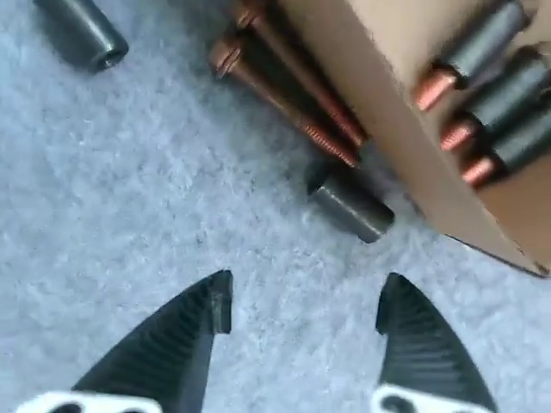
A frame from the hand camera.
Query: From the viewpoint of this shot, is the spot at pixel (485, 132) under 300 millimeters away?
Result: yes
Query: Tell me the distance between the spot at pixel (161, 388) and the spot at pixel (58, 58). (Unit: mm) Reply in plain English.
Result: The vector from the spot at pixel (161, 388) to the spot at pixel (58, 58) has a length of 133 millimeters.
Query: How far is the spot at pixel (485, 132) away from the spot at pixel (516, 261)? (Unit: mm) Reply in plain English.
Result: A straight line from the spot at pixel (485, 132) to the spot at pixel (516, 261) would be 61 millimeters long.
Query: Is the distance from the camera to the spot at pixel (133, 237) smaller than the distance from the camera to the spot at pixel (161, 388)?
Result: no
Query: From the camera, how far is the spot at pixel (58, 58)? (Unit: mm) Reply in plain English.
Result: Measured from the camera, the spot at pixel (58, 58) is 151 millimeters away.
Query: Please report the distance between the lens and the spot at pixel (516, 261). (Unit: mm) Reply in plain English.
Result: Relative to the camera, the spot at pixel (516, 261) sits at a depth of 114 millimeters.
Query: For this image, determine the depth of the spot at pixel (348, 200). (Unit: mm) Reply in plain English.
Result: The spot at pixel (348, 200) appears at a camera distance of 154 millimeters.
